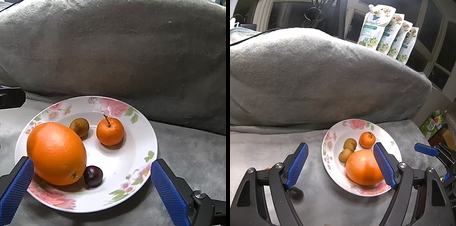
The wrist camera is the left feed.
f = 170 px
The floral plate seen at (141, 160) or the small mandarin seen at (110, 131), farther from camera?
small mandarin
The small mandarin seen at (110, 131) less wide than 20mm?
No
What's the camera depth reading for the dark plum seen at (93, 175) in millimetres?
174
